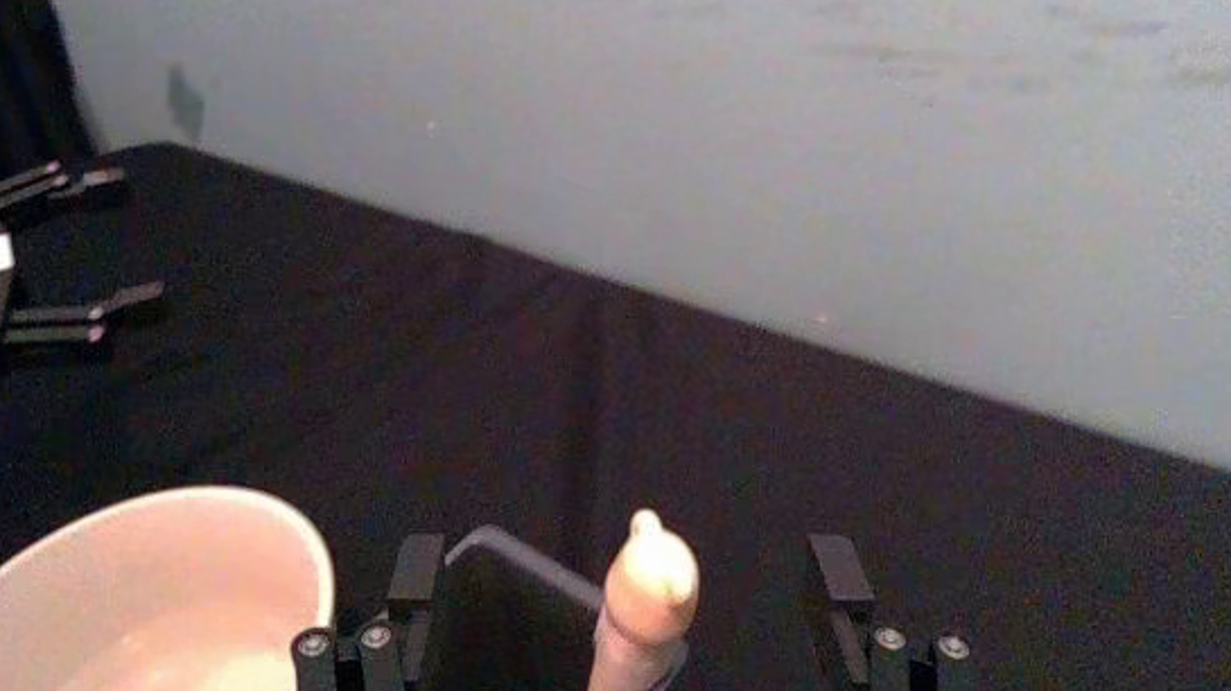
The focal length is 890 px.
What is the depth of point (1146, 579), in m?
0.34
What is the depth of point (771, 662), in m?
0.33
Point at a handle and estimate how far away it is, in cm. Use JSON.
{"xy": [635, 642], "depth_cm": 16.8}
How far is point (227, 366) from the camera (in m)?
0.52
